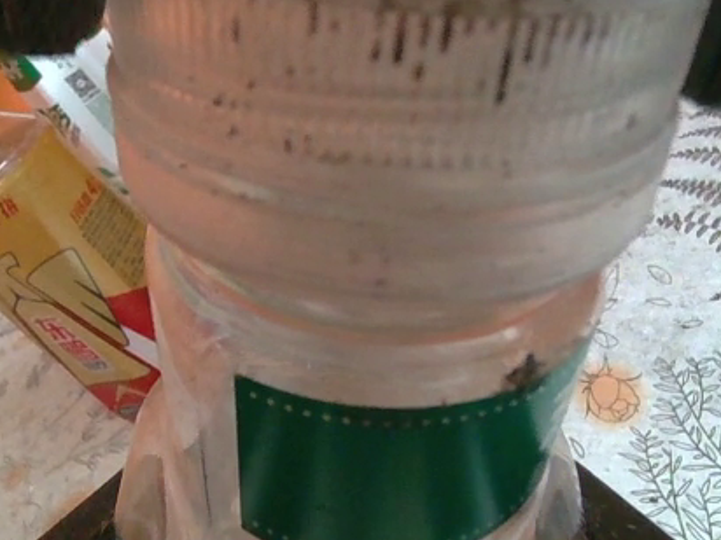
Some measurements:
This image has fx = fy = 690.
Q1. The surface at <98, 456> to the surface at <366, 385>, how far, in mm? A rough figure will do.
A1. 306

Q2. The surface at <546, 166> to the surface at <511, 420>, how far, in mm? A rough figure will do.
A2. 30

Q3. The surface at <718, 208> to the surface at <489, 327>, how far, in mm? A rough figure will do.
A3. 240

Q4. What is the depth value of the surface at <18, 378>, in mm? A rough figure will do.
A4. 414

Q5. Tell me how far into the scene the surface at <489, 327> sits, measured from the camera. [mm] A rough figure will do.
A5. 67

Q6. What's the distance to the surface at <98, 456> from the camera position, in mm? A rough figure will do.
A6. 332

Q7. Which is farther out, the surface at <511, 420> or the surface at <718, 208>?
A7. surface at <718, 208>

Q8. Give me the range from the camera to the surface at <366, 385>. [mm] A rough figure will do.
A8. 67

